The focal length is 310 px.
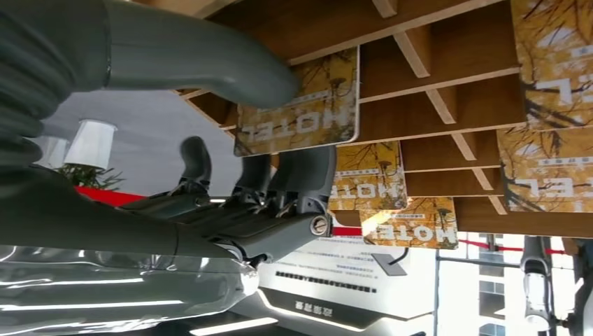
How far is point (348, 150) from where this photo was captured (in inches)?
7.10

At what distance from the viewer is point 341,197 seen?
18.3 centimetres

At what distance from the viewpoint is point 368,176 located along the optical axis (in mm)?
175

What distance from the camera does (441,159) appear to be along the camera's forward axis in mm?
161

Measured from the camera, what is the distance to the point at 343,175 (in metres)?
0.182
